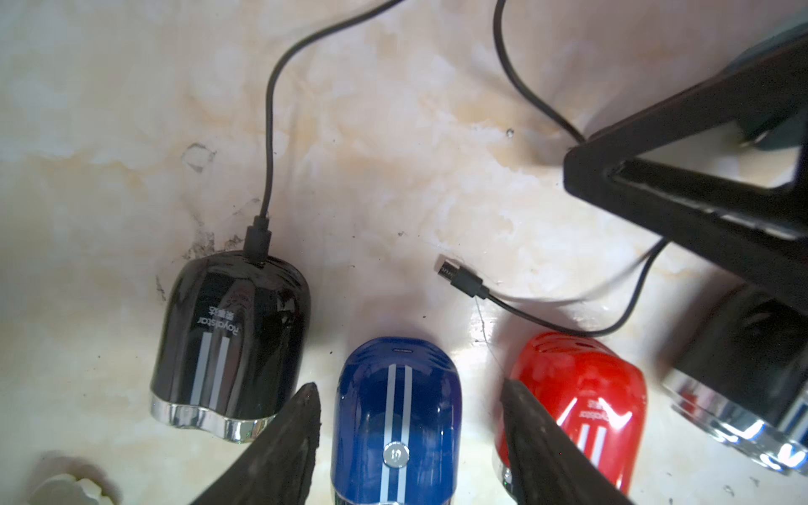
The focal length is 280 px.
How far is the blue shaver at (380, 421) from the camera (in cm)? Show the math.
Actual size ≈ 5.0 cm
Endpoints: (335, 419), (460, 426)
Size in pixels = √((460 - 335)² + (426 - 419)²) = 125 px
Depth = focal length · actual size / size in pixels = 280 · 5.0 / 125 = 11.2 cm
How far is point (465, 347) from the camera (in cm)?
14.1
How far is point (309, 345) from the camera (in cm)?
14.0
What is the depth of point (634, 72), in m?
0.126
